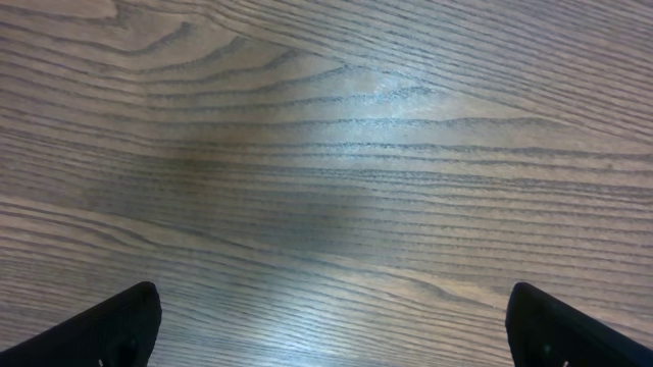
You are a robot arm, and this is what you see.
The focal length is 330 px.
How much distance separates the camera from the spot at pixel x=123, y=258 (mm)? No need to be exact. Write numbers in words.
two hundred eight millimetres
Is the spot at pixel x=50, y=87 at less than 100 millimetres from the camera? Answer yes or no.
no
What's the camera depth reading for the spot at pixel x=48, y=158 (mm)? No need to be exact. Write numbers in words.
one hundred ninety-three millimetres
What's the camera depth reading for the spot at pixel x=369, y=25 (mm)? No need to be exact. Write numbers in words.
one hundred ninety-six millimetres
